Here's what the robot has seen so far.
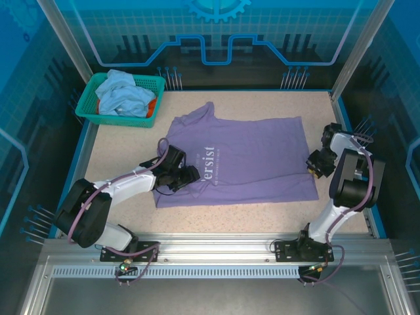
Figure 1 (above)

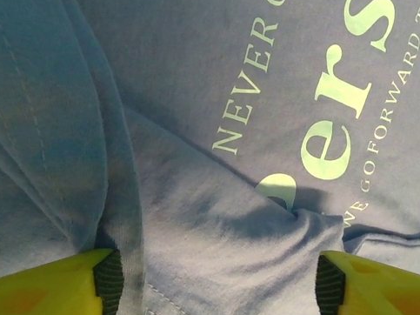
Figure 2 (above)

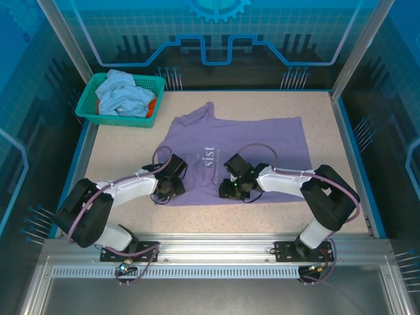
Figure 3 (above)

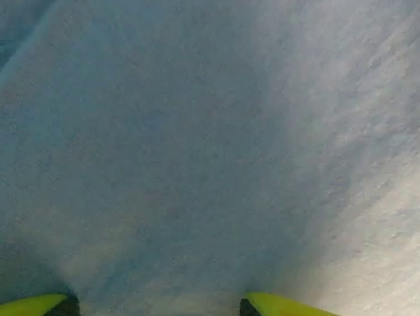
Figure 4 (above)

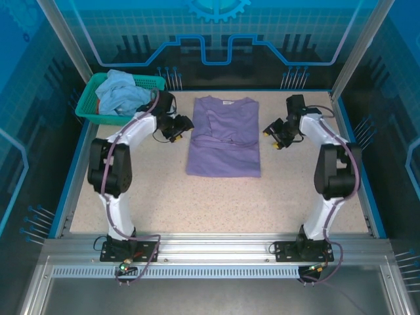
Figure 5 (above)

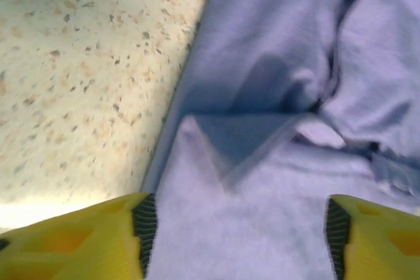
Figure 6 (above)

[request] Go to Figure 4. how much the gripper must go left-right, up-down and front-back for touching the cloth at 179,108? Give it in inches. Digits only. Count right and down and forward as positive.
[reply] [0.2, -1.7, 0.4]
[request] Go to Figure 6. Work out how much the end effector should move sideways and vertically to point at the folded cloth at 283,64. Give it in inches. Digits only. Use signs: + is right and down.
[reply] [1.0, -0.2]
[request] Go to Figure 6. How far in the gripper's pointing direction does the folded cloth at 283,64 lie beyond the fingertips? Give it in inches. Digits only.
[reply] 4.3
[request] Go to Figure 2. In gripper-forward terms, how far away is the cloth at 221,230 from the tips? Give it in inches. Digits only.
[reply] 1.0
